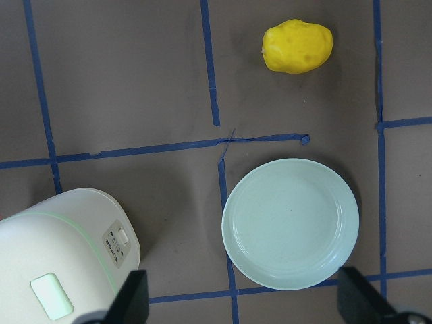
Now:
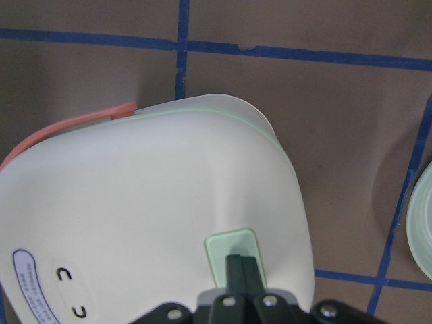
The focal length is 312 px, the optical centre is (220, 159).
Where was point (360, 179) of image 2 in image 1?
[194, 222]
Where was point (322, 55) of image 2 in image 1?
[144, 149]
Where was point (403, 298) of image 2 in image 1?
[254, 301]
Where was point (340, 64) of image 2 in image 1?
[156, 152]
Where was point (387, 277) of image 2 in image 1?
[237, 287]
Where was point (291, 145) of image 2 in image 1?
[142, 209]
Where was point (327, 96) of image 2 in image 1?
[155, 174]
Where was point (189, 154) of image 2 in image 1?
[14, 241]
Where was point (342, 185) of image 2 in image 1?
[184, 229]
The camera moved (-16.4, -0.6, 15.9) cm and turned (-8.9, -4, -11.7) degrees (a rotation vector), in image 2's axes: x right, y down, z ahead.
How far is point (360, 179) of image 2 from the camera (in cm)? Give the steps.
Same point in image 1: (194, 222)
Lens distortion: small
Corrected for the turn = (194, 222) rotated by (8.9, 4, 11.7) degrees = (209, 169)
Shift in x = 209 - 360 = -151 px
Pixels from centre = 209 - 220 = -11 px
Depth = (focal length * move right - pixels from centre * move ahead) / shift = (312 * (-16.4) - (-11) * 15.9) / (-151) = (-5116.8 - (-174.9)) / (-151) = -4941.9 / (-151) = 32.7 cm
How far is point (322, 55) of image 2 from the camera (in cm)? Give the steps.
Same point in image 1: (144, 149)
Lens distortion: small
Corrected for the turn = (144, 149) rotated by (8.9, 4, 11.7) degrees = (174, 87)
Shift in x = 174 - 322 = -148 px
Pixels from centre = 174 - 220 = -46 px
Depth = (focal length * move right - pixels from centre * move ahead) / shift = (312 * (-16.4) - (-46) * 15.9) / (-148) = (-5116.8 - (-731.4)) / (-148) = -4385.4 / (-148) = 29.6 cm
